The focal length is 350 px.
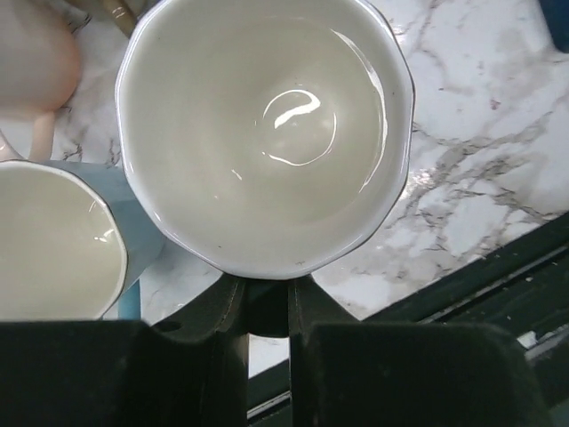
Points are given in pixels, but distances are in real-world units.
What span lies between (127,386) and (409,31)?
28.9cm

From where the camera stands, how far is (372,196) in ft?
0.341

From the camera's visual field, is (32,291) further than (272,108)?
Yes

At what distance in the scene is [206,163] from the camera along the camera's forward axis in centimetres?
11.8

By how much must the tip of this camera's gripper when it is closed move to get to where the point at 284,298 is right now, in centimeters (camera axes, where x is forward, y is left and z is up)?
(-3.3, -0.5, -0.8)

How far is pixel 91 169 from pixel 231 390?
0.466ft

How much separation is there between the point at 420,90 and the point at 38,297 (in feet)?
0.924

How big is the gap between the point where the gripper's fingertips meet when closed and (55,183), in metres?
0.115

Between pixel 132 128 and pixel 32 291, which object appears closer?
pixel 132 128

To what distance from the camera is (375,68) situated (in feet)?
0.325

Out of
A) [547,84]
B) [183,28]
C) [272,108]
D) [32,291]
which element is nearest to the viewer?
[183,28]

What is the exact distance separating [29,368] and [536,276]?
357mm

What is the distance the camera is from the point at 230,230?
0.369 feet

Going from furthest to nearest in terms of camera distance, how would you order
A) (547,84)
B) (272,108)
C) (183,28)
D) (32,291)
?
(547,84), (32,291), (272,108), (183,28)

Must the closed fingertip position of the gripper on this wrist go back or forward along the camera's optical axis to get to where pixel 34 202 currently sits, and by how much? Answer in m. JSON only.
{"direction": "forward", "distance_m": 0.028}

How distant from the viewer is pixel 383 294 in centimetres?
28.6

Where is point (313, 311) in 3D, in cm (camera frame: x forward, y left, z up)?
(8.5, -0.6, -2.3)

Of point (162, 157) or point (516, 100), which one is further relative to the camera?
point (516, 100)

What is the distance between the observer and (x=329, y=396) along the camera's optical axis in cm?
3.2

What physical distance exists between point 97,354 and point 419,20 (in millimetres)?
297

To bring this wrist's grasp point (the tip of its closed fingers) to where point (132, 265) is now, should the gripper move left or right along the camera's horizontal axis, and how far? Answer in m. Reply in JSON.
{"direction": "left", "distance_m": 0.066}

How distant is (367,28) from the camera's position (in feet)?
0.298

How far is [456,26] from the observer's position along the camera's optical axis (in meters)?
0.258

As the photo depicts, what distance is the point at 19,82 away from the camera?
0.614 feet

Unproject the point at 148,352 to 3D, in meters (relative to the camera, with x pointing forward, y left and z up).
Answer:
(0.043, 0.017, -0.017)

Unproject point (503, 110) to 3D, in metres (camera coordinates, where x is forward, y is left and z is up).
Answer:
(0.270, -0.170, 0.084)

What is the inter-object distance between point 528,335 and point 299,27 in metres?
0.330
